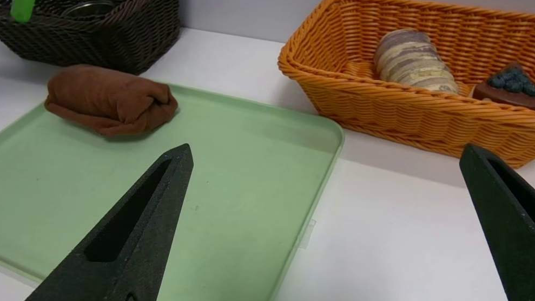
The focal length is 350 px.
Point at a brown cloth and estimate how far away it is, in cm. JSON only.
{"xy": [117, 103], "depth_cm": 36.6}
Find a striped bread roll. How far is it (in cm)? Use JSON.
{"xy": [408, 63], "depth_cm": 38.6}
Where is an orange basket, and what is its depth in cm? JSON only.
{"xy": [483, 38], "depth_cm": 41.3}
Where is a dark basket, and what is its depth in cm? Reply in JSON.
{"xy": [120, 41], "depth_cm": 44.2}
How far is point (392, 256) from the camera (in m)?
0.296
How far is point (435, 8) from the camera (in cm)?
41.7
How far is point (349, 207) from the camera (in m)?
0.333
